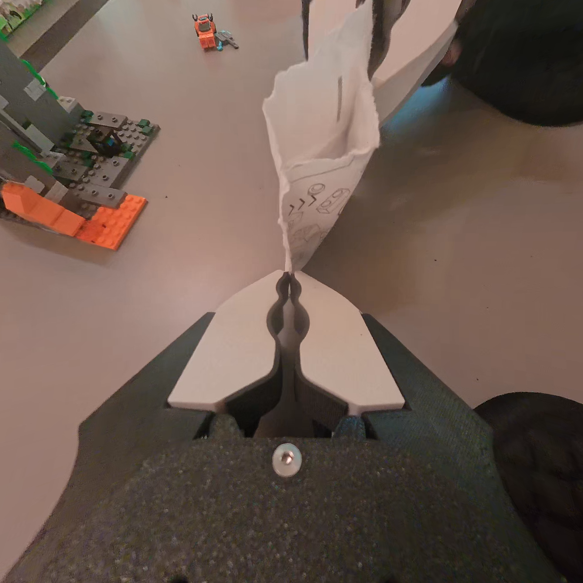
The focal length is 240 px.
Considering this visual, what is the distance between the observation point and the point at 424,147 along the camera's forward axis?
197 mm

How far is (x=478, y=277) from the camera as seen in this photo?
15.5cm

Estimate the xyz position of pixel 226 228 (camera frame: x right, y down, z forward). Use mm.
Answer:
(-49, -47, 183)

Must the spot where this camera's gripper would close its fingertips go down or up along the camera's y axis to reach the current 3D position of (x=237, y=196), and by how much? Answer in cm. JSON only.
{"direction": "up", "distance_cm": 6.6}

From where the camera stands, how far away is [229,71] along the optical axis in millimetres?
254

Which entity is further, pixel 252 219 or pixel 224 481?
pixel 252 219

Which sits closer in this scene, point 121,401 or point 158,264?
point 121,401

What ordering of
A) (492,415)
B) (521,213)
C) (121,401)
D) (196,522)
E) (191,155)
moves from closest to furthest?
(196,522) < (121,401) < (492,415) < (521,213) < (191,155)

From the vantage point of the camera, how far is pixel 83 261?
0.182 metres

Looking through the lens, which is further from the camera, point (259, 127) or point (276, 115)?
point (259, 127)

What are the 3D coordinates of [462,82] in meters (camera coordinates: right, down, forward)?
(0.151, -0.185, 0.217)

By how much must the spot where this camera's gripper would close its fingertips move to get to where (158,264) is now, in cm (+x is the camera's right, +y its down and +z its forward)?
(-9.5, -1.0, 3.3)

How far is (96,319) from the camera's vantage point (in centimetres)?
16.4

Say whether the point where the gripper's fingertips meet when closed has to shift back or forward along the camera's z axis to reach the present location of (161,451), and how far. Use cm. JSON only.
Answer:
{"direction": "back", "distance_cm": 9.0}

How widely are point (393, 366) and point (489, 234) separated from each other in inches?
5.89

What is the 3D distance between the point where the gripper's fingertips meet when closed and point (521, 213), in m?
0.167

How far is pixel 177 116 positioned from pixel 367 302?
0.248 m

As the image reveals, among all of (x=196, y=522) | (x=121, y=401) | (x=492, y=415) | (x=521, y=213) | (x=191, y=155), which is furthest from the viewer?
(x=191, y=155)

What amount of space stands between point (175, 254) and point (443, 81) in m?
0.281

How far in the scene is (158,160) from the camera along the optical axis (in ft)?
0.703

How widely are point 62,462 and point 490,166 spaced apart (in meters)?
0.338

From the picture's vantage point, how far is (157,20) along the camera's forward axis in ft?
0.994

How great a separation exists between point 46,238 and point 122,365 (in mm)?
130

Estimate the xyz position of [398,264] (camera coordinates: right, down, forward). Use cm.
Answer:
(7.1, -1.8, 16.2)

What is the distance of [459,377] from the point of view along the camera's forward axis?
0.135 metres

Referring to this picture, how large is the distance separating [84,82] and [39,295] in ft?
0.826

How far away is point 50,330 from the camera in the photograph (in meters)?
0.163
